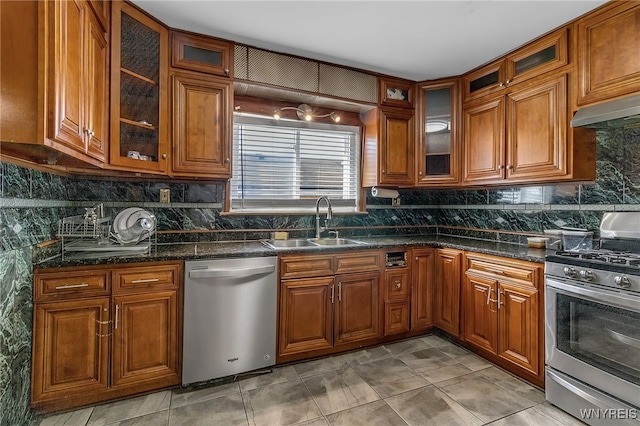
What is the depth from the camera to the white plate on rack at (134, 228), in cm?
228.8
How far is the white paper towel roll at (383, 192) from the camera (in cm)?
314.5
